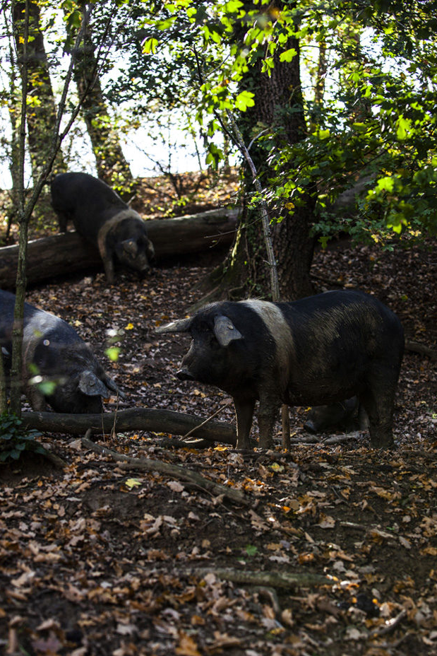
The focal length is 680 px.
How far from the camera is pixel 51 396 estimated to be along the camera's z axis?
9672mm

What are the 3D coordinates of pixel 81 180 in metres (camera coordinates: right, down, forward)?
(-3.31, -3.56, 16.60)

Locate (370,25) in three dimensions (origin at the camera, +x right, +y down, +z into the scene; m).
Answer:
(2.05, -4.09, 9.33)

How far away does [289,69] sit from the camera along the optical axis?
12.3m

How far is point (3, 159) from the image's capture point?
16558 mm

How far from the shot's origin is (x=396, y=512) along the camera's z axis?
6.33m

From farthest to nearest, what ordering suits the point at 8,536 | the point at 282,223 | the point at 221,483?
the point at 282,223
the point at 221,483
the point at 8,536

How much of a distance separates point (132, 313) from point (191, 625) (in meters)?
9.88

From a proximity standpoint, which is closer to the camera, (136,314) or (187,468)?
(187,468)

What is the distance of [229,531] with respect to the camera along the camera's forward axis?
5566 mm

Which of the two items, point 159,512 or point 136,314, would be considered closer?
point 159,512

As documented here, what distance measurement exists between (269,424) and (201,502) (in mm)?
2068

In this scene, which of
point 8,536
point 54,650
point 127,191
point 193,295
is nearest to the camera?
point 54,650

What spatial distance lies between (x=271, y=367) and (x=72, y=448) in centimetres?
233

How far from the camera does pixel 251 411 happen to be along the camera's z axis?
8.09m

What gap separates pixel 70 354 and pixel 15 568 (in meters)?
5.46

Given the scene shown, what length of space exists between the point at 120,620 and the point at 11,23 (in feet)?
21.1

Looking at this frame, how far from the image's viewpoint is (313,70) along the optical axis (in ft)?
51.8

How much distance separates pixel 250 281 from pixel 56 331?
4.15 m

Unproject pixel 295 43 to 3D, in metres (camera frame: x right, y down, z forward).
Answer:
(1.32, -4.88, 11.86)

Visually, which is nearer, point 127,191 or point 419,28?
point 419,28

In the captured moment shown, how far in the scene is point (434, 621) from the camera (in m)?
4.82

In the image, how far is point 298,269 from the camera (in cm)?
1231
